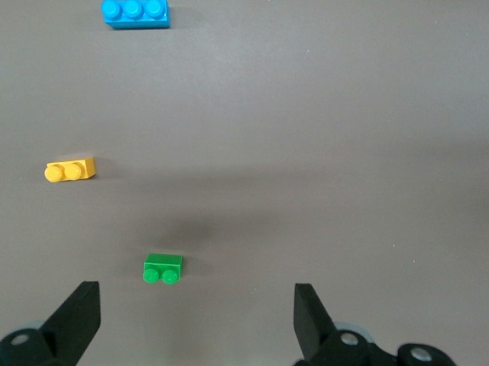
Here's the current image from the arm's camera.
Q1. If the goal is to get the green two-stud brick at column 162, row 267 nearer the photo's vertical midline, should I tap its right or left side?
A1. Left

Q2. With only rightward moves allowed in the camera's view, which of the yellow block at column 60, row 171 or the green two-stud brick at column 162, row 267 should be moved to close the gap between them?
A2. The yellow block

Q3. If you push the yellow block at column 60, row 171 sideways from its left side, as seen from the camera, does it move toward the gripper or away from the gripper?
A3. Toward the gripper

